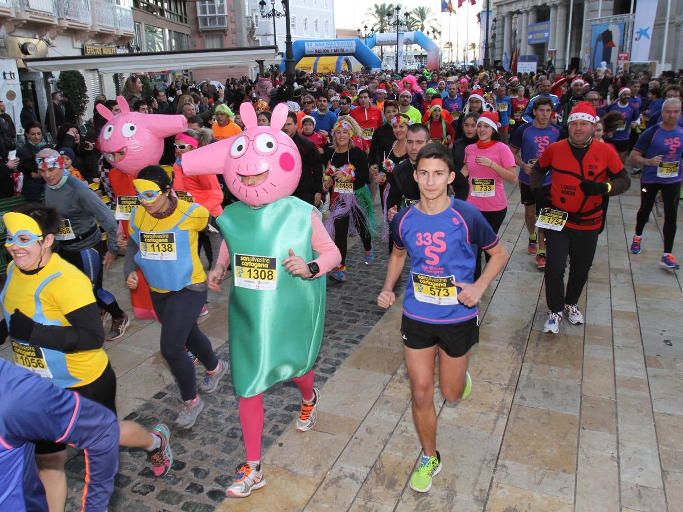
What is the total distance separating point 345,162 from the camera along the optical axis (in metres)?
7.51

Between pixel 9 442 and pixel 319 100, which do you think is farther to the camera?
pixel 319 100

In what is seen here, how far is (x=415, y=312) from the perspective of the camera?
357cm

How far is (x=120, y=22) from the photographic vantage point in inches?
1077

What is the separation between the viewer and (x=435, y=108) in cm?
1022

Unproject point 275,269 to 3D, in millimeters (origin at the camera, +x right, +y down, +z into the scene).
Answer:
(-404, 86, 3544)

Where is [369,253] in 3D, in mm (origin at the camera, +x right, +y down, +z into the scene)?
(389, -36, 8204)

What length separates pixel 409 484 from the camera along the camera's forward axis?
373cm

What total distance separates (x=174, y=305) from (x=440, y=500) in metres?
2.24

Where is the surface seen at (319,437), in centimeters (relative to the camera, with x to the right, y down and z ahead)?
(-16, 133, 424)

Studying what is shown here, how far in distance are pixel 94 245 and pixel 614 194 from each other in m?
5.04

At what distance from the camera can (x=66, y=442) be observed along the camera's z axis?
2.05 metres

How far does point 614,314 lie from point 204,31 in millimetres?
61105

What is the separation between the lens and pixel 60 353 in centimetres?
312

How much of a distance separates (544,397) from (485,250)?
5.96 ft

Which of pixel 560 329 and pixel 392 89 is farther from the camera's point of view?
pixel 392 89

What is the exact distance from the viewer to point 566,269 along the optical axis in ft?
26.0

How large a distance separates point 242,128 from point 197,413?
21.5 ft

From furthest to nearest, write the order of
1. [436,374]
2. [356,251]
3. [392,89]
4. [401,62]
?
[401,62]
[392,89]
[356,251]
[436,374]

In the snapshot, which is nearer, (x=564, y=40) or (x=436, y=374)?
(x=436, y=374)

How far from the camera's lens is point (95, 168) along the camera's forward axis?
9344 millimetres

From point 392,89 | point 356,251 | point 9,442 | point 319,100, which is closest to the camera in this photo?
point 9,442

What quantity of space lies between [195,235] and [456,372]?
215 centimetres
